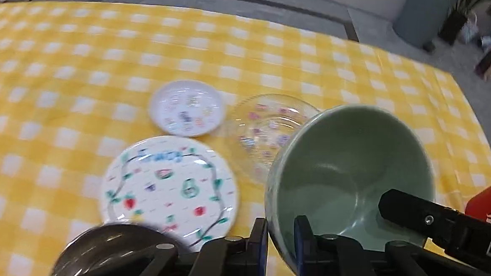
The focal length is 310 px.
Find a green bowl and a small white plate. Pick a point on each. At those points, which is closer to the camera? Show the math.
Green bowl: at (333, 173), depth ≈ 18.9 cm
Small white plate: at (183, 107), depth ≈ 40.2 cm
Comparison: 18.9 < 40.2
Closer to the camera: green bowl
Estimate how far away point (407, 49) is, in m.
1.613
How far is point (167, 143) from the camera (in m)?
0.354
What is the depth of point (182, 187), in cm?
33.4
